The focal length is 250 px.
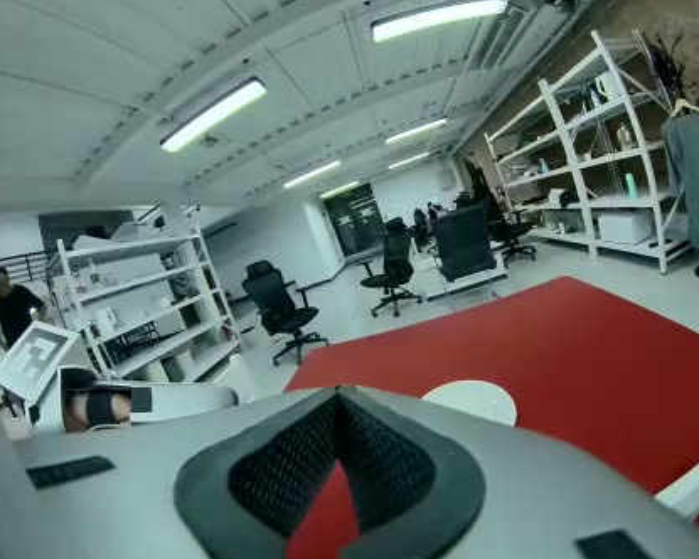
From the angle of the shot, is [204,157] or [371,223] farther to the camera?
[371,223]

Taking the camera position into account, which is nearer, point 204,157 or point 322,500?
point 322,500

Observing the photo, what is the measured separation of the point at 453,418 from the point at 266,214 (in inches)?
188.30

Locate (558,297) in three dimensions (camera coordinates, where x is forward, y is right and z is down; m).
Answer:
(0.486, 0.473, 0.044)

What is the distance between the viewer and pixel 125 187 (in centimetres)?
237.7

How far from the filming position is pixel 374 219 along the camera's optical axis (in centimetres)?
433.9

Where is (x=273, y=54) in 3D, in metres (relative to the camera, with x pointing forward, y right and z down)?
(1.514, -0.578, -1.753)

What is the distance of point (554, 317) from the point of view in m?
0.433

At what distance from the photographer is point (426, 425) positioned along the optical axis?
2.94 inches

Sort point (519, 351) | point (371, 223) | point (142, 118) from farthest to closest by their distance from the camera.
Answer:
point (371, 223) > point (142, 118) > point (519, 351)

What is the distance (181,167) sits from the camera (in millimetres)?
2660

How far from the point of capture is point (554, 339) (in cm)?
38.0

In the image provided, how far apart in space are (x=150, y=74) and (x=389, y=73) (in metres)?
2.312

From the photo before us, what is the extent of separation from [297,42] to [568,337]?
7.703ft

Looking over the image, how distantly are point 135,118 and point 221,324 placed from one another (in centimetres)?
257.3

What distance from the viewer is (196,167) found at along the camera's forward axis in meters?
2.843

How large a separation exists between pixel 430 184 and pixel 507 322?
430.1cm

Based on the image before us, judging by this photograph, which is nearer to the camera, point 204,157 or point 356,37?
point 356,37

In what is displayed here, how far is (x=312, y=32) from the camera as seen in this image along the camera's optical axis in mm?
1409

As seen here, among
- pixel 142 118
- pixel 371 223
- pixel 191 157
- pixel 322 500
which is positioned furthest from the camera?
pixel 371 223

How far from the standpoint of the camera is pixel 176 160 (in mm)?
2448

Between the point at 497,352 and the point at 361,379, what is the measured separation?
27.0cm

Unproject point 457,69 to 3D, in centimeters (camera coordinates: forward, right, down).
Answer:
(232.2, 129.7, -244.1)
